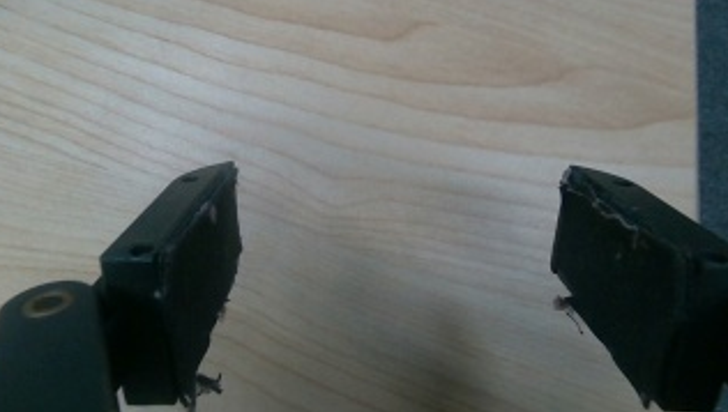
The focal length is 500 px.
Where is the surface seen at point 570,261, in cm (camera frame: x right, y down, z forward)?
(3.9, 1.0, 9.7)

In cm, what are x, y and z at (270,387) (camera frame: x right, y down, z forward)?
(-2.2, 4.2, 11.9)

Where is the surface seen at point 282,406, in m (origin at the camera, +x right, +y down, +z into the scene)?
(-0.019, 0.046, 0.117)

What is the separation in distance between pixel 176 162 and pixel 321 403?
7.5 centimetres

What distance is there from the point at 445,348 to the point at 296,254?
0.044 metres

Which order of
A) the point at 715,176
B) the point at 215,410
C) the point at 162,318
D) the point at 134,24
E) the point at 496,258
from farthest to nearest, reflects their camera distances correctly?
the point at 715,176 → the point at 134,24 → the point at 496,258 → the point at 215,410 → the point at 162,318

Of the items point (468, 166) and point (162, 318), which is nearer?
point (162, 318)

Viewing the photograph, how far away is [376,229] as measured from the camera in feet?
0.449

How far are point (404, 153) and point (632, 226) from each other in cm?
7.6

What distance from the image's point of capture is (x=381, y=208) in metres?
0.139

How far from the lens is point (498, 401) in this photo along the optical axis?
122 mm

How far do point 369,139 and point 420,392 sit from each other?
7.0 centimetres

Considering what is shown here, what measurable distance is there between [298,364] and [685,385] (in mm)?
78

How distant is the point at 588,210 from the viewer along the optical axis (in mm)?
90

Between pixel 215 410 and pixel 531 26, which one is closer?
pixel 215 410

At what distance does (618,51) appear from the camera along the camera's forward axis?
171mm

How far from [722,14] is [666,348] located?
1.337 meters

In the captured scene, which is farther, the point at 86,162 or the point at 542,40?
the point at 542,40

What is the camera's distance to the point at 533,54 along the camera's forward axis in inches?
6.58

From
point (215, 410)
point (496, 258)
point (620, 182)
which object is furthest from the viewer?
point (496, 258)

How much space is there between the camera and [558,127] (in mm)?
156

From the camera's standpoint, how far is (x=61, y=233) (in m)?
0.128

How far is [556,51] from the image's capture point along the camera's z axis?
168mm
